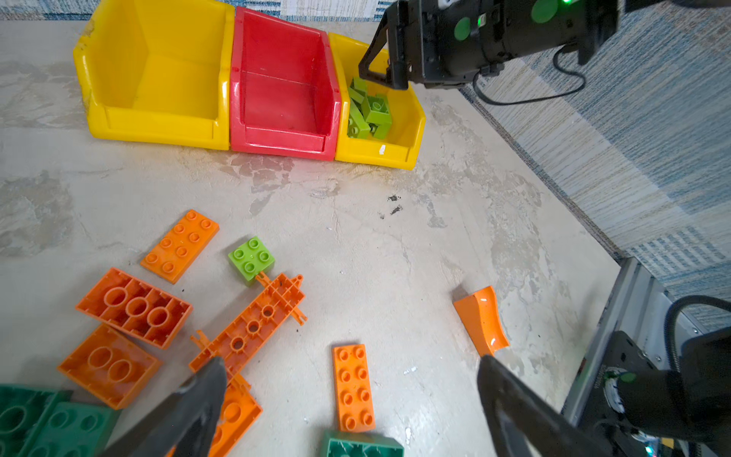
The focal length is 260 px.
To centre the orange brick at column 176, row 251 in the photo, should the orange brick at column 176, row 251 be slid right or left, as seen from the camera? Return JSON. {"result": "right"}
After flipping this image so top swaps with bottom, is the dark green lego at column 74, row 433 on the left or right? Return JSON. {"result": "left"}
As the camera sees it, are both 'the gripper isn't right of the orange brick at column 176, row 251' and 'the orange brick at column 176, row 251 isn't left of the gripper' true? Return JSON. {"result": "no"}
